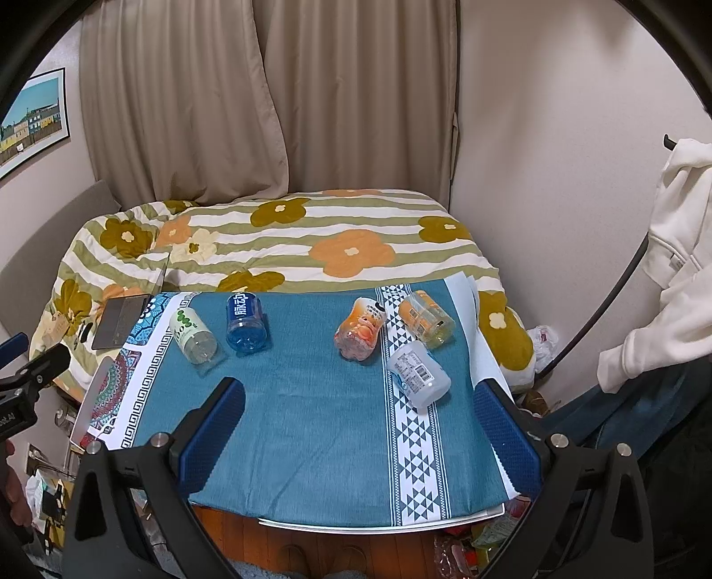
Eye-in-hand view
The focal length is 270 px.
The estimated depth of pixel (250, 281) from the camera is 0.83 metres.
Out of pixel (434, 84) and pixel (549, 173), closest to the camera is pixel (549, 173).
In this image, the depth of pixel (204, 464) is roughly 0.07 metres.
Measured from the camera, pixel (268, 140) is 1.08 metres away.
